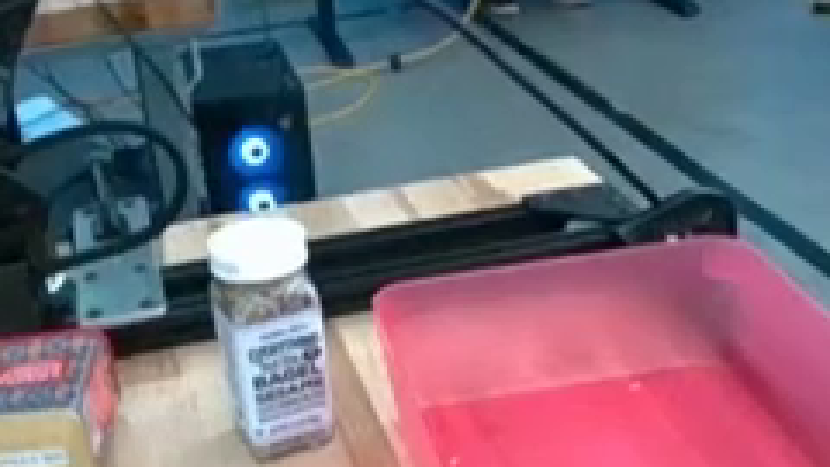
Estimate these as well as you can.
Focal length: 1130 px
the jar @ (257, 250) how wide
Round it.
2 inches.

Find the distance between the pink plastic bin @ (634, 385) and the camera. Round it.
24 inches.

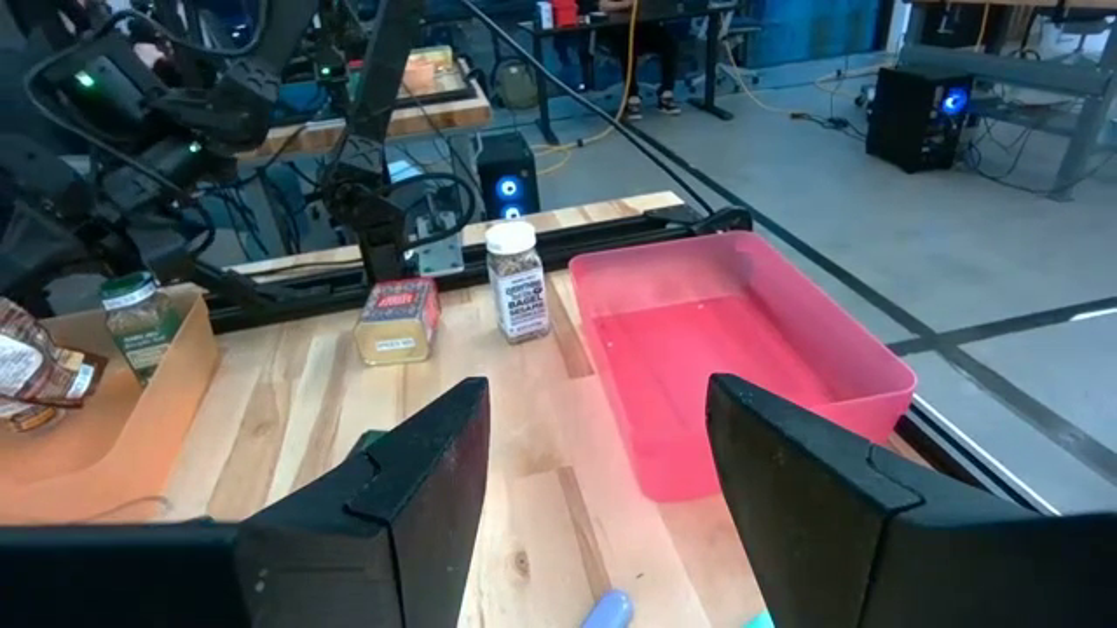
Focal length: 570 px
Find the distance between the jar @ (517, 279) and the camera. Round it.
21 inches.

